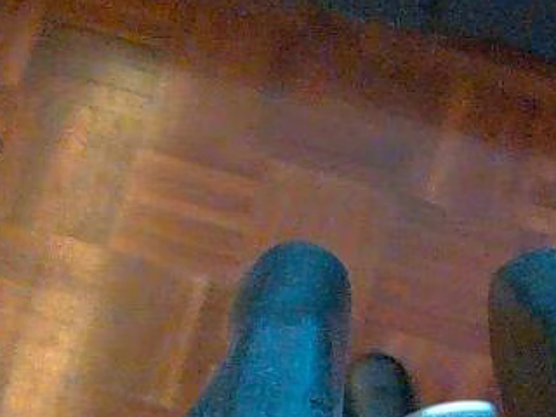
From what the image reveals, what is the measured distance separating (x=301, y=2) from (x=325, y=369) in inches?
26.01

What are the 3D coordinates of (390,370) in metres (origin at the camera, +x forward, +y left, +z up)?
(0.632, -0.102, -0.149)

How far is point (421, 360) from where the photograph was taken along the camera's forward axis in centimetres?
64.8

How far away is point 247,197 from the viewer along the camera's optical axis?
683mm

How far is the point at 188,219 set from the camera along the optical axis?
687 millimetres

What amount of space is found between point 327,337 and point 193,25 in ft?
2.185

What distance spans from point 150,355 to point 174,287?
6.7 cm

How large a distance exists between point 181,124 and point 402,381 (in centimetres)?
32.2

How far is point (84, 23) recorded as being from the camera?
0.728m

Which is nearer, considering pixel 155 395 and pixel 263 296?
pixel 263 296

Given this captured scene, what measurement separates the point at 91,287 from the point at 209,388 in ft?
2.115

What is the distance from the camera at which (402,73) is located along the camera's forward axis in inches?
26.79

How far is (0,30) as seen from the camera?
2.422ft

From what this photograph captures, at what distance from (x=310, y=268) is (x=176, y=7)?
2.178 ft

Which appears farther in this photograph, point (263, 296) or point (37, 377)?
point (37, 377)

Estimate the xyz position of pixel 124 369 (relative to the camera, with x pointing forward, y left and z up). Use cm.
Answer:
(67.3, 14.2, -15.1)

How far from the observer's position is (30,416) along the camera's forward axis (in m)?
0.681

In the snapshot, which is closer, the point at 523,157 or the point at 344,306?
the point at 344,306

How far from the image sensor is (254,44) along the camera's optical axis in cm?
70.0

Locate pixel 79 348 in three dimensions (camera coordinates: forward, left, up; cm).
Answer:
(68.3, 18.5, -13.2)

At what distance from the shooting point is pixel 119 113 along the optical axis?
28.06 inches
